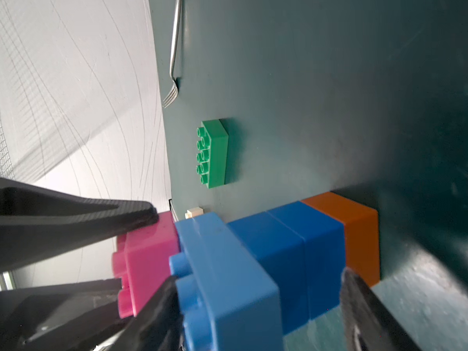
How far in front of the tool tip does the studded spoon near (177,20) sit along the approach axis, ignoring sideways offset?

35.5cm

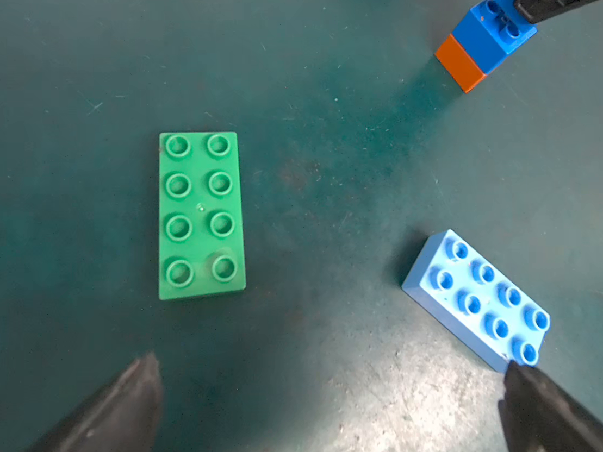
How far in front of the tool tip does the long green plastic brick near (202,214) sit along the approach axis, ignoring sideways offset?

6.2cm

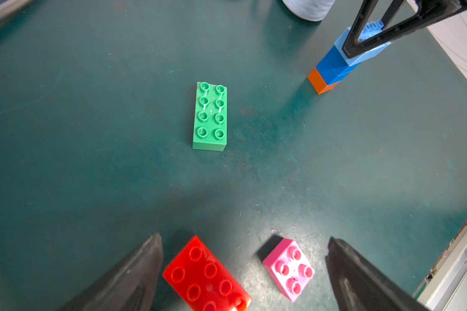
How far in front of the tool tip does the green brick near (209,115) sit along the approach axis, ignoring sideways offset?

10.6cm

